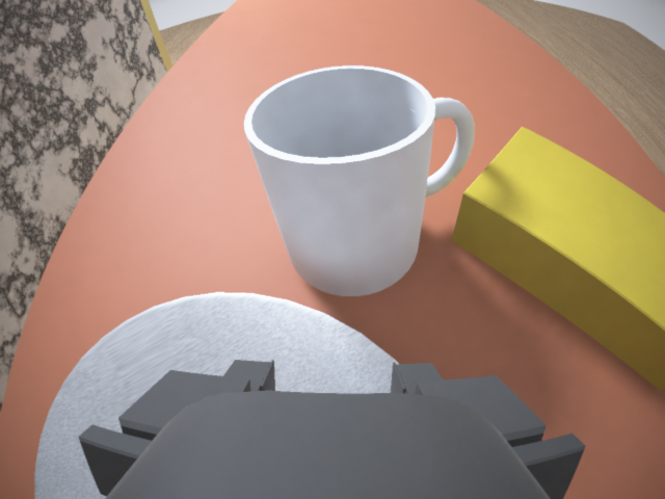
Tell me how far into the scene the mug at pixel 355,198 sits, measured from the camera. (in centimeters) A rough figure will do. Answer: 12
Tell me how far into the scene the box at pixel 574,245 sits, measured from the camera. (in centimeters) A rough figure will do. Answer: 13
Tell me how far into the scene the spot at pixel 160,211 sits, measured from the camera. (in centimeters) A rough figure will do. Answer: 24
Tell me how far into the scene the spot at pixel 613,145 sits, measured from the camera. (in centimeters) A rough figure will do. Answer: 23
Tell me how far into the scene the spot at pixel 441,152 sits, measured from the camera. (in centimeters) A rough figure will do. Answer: 24
